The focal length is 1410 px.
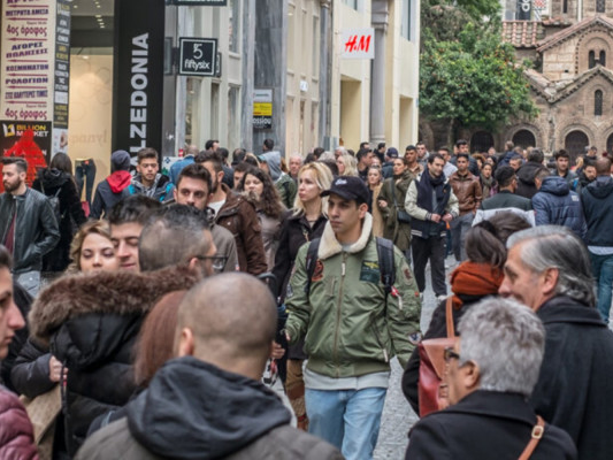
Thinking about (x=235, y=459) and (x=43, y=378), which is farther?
(x=43, y=378)

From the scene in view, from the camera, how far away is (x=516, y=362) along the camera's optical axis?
391 cm

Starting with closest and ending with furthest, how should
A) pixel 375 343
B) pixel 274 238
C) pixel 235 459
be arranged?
pixel 235 459
pixel 375 343
pixel 274 238

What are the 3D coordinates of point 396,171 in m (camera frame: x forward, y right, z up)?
(18.23, 1.16, 0.75)

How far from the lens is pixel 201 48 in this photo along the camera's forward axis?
22.8 m

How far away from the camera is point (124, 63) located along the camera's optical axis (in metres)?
22.3

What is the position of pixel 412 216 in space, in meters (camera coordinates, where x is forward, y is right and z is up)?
(17.09, 1.28, 0.16)

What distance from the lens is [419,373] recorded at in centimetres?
559

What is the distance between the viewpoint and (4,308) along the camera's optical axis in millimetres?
4000

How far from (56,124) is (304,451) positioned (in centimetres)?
1561

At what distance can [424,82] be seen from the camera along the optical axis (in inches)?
3081

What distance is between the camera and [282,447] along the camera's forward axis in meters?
3.16

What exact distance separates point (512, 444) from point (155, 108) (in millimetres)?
18635

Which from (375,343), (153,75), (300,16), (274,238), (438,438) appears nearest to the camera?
(438,438)

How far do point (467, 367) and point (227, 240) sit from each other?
13.7 feet

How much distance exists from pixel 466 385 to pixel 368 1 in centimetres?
4139

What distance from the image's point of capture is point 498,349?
12.8ft

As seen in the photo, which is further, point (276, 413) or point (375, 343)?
point (375, 343)

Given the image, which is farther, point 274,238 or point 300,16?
point 300,16

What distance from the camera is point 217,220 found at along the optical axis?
9.60 meters

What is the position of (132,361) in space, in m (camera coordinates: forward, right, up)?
(4.40, -0.54, -0.41)

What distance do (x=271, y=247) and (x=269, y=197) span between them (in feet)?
1.48

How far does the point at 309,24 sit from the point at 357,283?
30.3 m
